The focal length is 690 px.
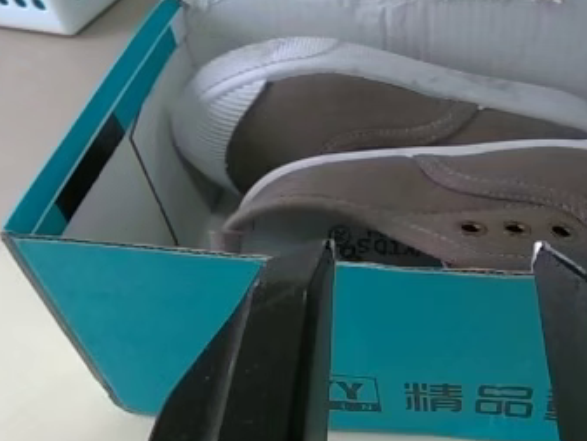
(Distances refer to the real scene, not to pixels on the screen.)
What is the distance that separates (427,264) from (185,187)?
0.097m

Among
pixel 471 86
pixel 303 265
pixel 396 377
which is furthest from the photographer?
pixel 471 86

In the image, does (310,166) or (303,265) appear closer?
(303,265)

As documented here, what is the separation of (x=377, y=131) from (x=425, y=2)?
46 millimetres

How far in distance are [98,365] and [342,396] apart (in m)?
0.069

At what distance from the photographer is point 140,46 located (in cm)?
22.2

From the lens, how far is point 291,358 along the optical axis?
6.8cm

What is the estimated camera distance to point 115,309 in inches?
6.85

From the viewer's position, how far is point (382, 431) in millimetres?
192

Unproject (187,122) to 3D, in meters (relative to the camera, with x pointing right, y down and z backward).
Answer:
(-0.034, -0.032, -0.229)

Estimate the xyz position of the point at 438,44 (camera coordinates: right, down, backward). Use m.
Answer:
(0.049, -0.059, -0.228)

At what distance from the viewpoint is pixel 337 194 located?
0.189 m

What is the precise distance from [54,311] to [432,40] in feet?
0.468

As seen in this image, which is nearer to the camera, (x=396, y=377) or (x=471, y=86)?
(x=396, y=377)

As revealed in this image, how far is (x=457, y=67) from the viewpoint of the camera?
0.756 ft

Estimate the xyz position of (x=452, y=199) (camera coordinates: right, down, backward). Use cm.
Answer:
(4.4, -0.6, -18.6)

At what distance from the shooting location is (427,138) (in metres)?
0.214

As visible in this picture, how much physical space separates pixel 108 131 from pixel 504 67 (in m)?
0.128

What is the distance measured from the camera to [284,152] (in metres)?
0.222

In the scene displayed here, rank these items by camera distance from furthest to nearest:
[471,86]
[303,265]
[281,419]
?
[471,86], [303,265], [281,419]

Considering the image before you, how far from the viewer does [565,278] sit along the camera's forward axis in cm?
8.6

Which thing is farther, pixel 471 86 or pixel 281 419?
pixel 471 86

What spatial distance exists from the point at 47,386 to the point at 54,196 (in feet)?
0.280
